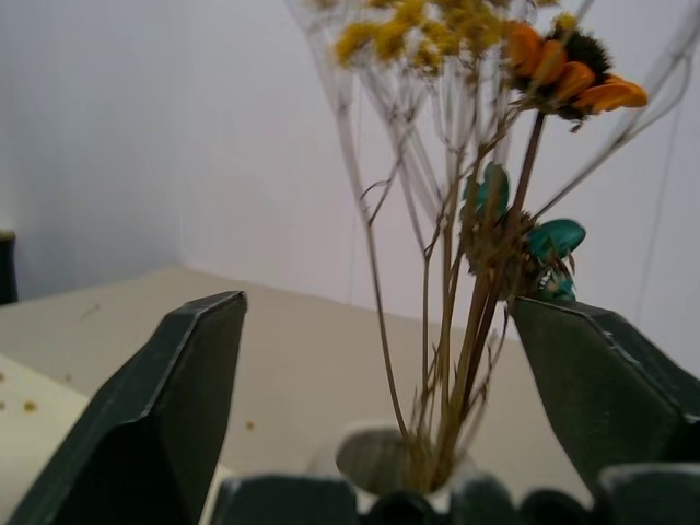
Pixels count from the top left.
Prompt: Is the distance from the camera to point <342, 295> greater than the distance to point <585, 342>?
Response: yes

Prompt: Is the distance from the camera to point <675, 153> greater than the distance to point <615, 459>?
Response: yes

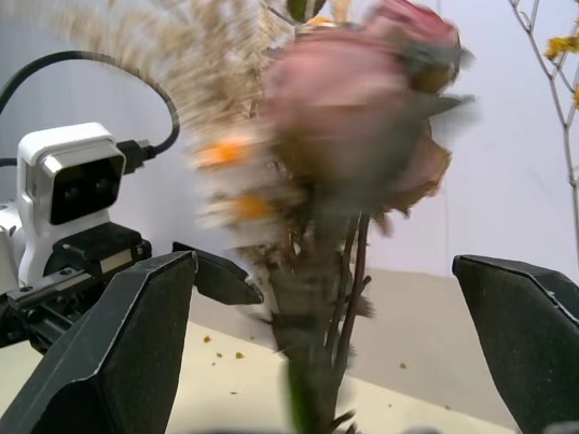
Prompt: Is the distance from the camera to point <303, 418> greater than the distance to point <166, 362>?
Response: yes

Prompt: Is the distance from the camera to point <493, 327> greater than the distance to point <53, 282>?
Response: no

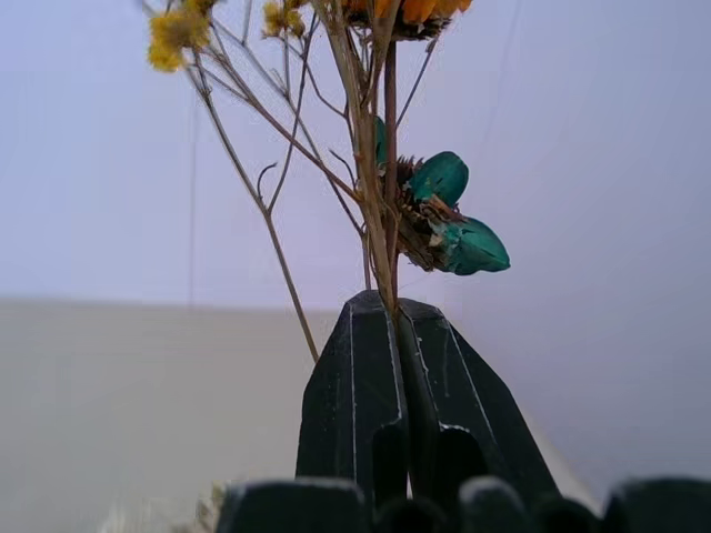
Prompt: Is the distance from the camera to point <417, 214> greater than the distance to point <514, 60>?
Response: no

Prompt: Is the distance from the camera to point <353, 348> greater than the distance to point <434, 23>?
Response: no

